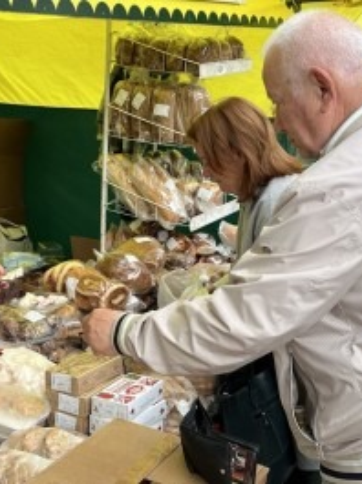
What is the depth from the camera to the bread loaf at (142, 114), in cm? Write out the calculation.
Opposite edges: (141, 82), (140, 140)
Physical size across the line of sight ≈ 27.7 cm
Size in the image = sqrt((141 - 140)^2 + (140 - 82)^2) = 58 px
Focal length ≈ 750 px
Distance = focal length * physical size / size in the image = 750 * 27.7 / 58 = 358.2 cm
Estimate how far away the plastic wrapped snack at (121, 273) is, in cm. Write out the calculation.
Opposite edges: (101, 255), (154, 286)
Physical size across the line of sight ≈ 26.3 cm
Size in the image = sqrt((154 - 101)^2 + (286 - 255)^2) = 61 px
Distance = focal length * physical size / size in the image = 750 * 26.3 / 61 = 323.4 cm
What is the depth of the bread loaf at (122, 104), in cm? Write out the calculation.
Opposite edges: (123, 79), (118, 137)
Physical size across the line of sight ≈ 28.3 cm
Size in the image = sqrt((123 - 118)^2 + (137 - 79)^2) = 58 px
Distance = focal length * physical size / size in the image = 750 * 28.3 / 58 = 365.9 cm
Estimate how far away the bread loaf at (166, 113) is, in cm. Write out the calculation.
Opposite edges: (164, 82), (169, 143)
Physical size across the line of sight ≈ 29.0 cm
Size in the image = sqrt((169 - 164)^2 + (143 - 82)^2) = 61 px
Distance = focal length * physical size / size in the image = 750 * 29.0 / 61 = 356.6 cm
